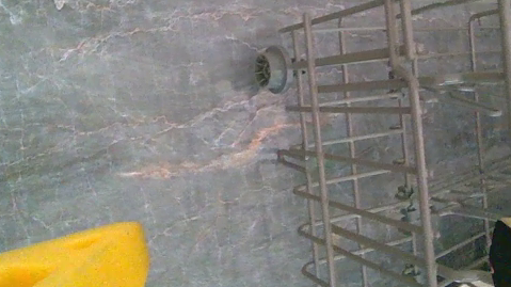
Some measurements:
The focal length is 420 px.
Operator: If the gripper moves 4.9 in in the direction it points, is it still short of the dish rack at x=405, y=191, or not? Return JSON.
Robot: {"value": true}
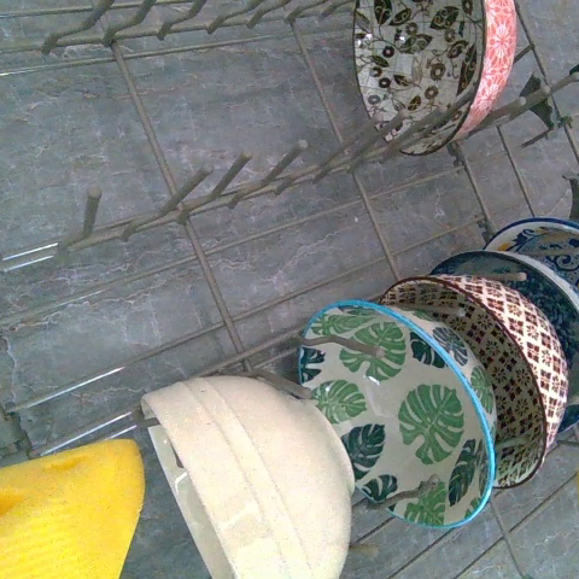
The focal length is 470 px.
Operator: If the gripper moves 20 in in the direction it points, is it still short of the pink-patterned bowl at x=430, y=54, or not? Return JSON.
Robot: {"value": false}
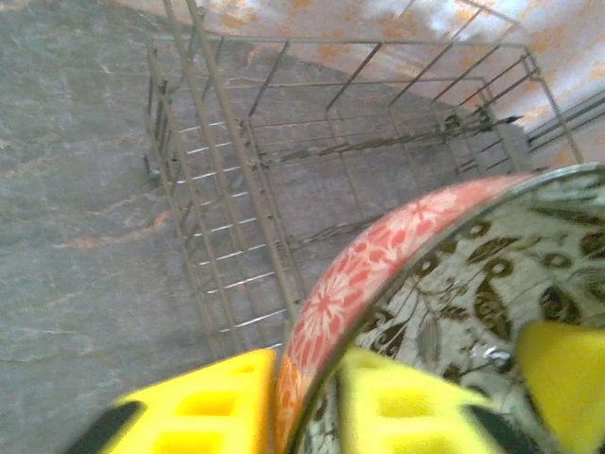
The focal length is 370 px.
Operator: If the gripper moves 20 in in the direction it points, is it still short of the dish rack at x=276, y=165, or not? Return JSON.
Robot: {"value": false}
